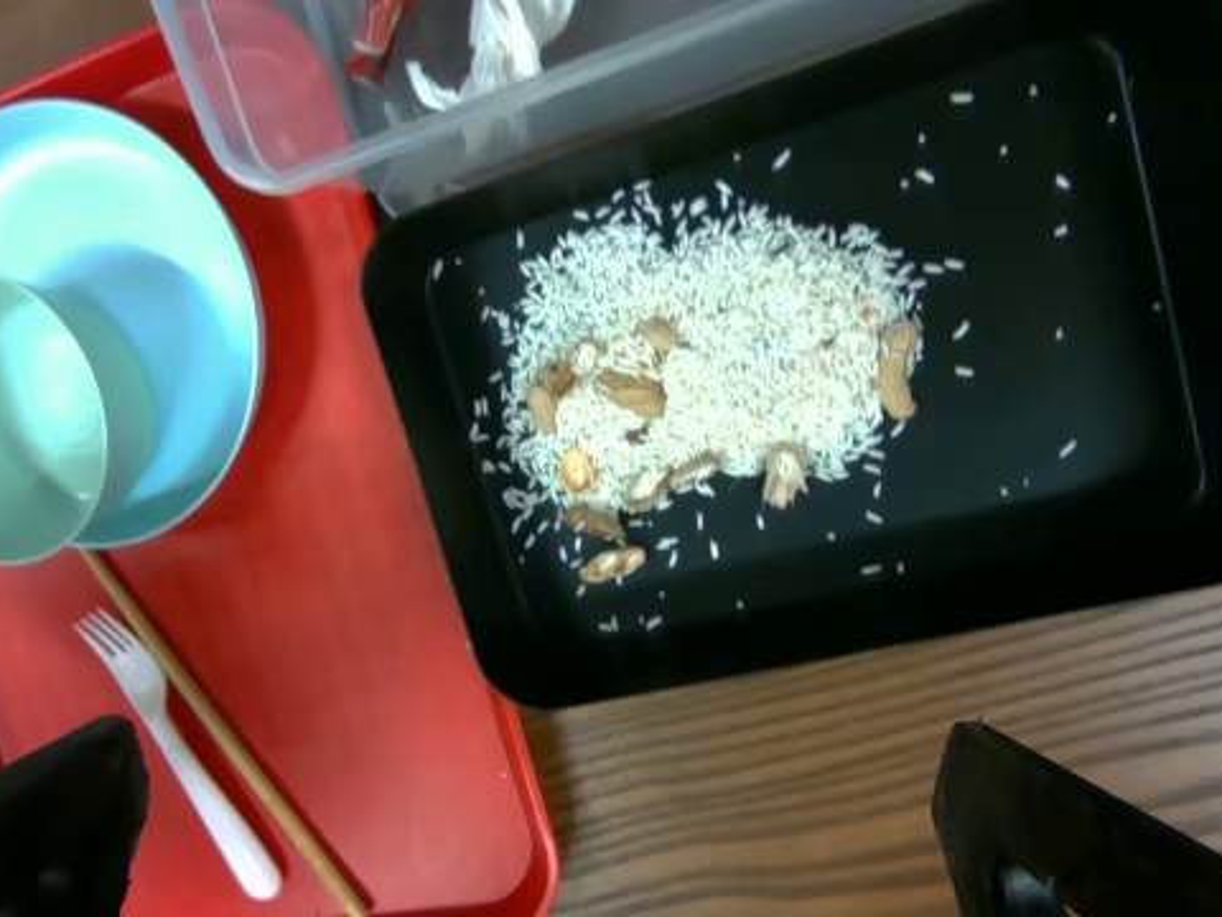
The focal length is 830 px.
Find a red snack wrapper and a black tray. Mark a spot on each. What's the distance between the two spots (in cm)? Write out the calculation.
Red snack wrapper: pixel (375, 39), depth: about 29.7 cm
Black tray: pixel (1024, 533), depth: about 29.4 cm
Difference across the image: about 29.3 cm
Depth difference = 29.7 - 29.4 = 0.3 cm
Straight-line distance = sqrt(difference across the image^2 + depth difference^2) = sqrt(29.3^2 + 0.3^2) = 29.3 cm
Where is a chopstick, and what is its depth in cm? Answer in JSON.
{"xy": [115, 587], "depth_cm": 37.9}
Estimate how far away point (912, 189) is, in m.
0.282
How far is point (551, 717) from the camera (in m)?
0.349
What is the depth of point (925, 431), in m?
0.295
